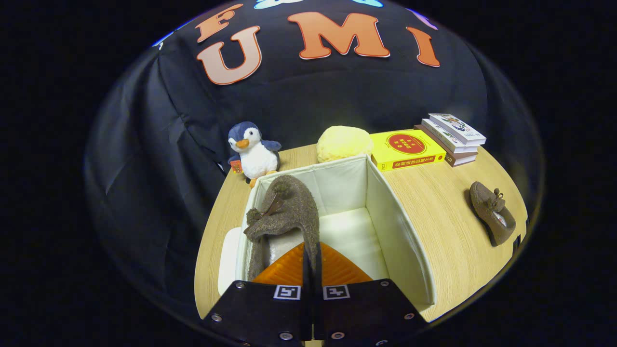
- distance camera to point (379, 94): 50.6 centimetres
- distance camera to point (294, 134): 66.0 centimetres
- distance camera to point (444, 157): 38.9 centimetres
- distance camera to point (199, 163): 68.8 centimetres
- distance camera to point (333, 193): 29.3 centimetres
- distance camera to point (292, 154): 60.7 centimetres
